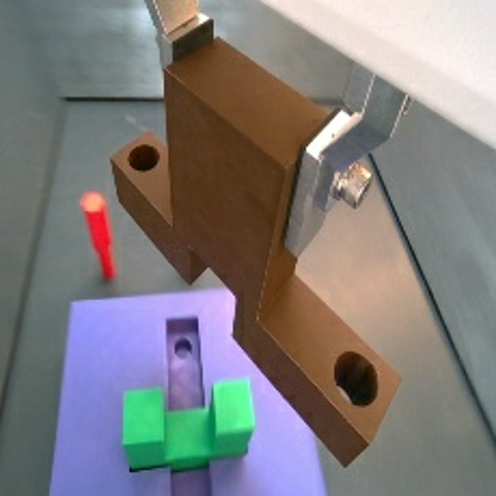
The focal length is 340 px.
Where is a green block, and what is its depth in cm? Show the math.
Pixel: (145, 408)
Opposite edges: (144, 391), (144, 466)
Size in pixels = 466 - 391 = 75 px
Physical size ≈ 5.7 cm
Depth = focal length × physical size / size in pixels = 340 × 5.7 / 75 = 25.8 cm
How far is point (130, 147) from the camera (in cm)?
22.9
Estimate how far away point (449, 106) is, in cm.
6.2
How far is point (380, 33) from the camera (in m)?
0.065
